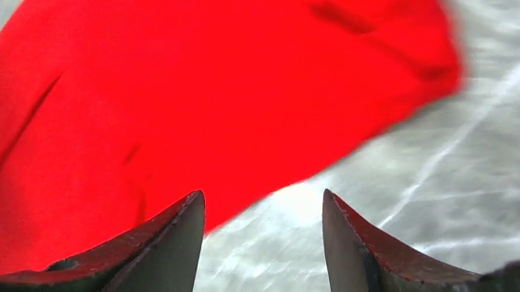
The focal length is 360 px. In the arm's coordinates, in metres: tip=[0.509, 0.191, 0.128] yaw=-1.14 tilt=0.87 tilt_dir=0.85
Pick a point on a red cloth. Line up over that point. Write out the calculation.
Red cloth: at (163, 67)
Going straight down, the gripper lands at: (335, 168)
Gap right in the image ≈ -0.140 m
Gap up in the image ≈ 0.074 m
Image right, in the arm's axes = (cos(yaw), sin(yaw)) = (cos(-1.14), sin(-1.14)) = (0.418, -0.909)
Image up, in the arm's axes = (-sin(yaw), cos(yaw)) = (0.909, 0.418)
Move = gap right × image right + gap up × image up = -0.140 × (0.418, -0.909) + 0.074 × (0.909, 0.418) = (0.009, 0.158) m
New position = tip + move = (0.509, 0.191) + (0.009, 0.158) = (0.518, 0.349) m
Distance to move = √(0.009² + 0.158²) = 0.158 m
Already lined up (within 0.02 m)? 0.158 ≥ 0.02, so no
